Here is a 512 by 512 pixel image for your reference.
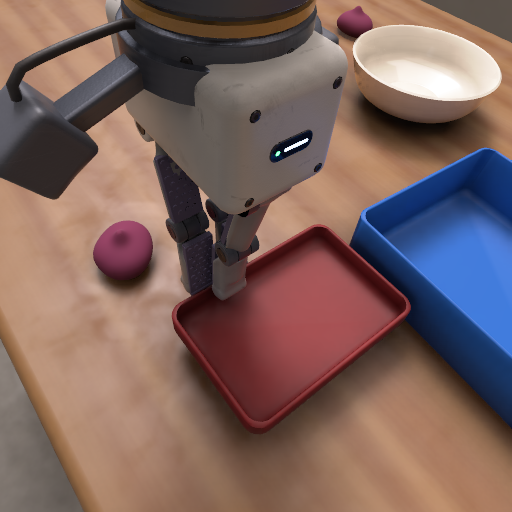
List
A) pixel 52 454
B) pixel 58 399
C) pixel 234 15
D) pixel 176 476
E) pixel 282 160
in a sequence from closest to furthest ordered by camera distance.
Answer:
pixel 234 15, pixel 282 160, pixel 176 476, pixel 58 399, pixel 52 454

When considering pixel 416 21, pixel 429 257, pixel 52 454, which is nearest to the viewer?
pixel 429 257

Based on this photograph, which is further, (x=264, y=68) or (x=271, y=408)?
(x=271, y=408)

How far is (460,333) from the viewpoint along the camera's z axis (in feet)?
0.834

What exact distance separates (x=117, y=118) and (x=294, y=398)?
32.8 centimetres

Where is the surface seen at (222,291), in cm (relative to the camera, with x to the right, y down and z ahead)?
(-2.0, 2.1, 25.3)

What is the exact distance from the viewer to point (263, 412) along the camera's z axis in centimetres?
23.6

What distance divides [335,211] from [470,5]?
1.182 m

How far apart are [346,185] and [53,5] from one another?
478mm

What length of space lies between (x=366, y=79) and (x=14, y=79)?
0.368m

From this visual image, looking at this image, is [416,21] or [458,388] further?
[416,21]

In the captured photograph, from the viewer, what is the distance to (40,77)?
454 mm

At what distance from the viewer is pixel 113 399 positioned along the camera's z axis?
25.2cm

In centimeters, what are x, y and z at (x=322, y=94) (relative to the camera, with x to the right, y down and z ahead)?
(2.2, -5.2, 13.6)

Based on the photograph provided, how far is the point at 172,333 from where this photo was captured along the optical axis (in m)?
0.280

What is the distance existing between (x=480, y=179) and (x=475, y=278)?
9.7 cm

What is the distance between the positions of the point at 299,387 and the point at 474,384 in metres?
0.113

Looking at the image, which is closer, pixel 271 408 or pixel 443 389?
pixel 271 408

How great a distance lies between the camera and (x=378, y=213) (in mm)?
306

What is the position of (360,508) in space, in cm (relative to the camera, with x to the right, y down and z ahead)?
(5.6, 13.5, 22.5)

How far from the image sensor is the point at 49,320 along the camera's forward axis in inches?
11.04

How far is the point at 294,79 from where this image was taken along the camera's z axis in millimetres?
126

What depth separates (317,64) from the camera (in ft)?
0.425
